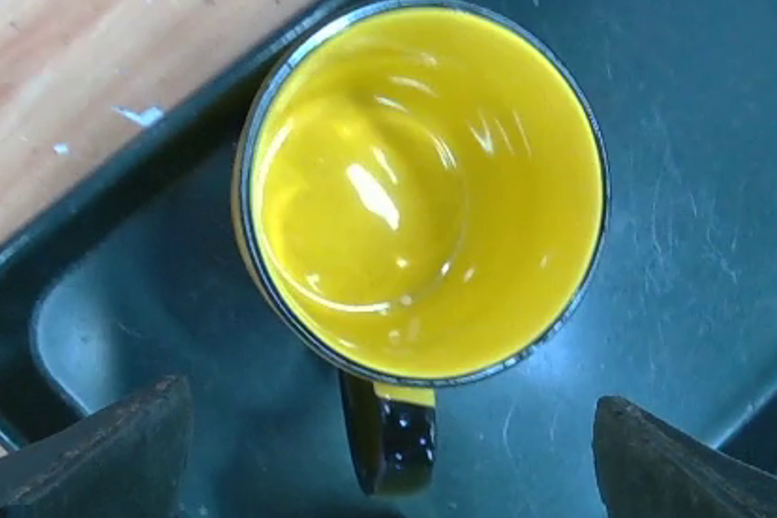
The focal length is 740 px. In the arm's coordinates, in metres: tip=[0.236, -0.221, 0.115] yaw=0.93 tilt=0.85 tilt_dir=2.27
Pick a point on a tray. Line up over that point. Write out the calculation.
Tray: pixel (729, 0)
Spot straight below the gripper: (368, 383)
Offset right in the image: about 0.155 m
Offset up in the image: about 0.132 m
Image right, in the arm's axes = (cos(yaw), sin(yaw)) = (cos(0.93), sin(0.93)) = (0.598, 0.802)
Image up, in the arm's axes = (-sin(yaw), cos(yaw)) = (-0.802, 0.598)
Move = offset right * image right + offset up * image up = 0.155 * (0.598, 0.802) + 0.132 * (-0.802, 0.598) = (-0.013, 0.203) m
New position = tip + move = (0.236, -0.221) + (-0.013, 0.203) = (0.223, -0.018) m
Length of the move = sqrt((-0.013)^2 + 0.203^2) = 0.203 m
Lined up before the move (within 0.02 m)? 0.203 >= 0.02, so no
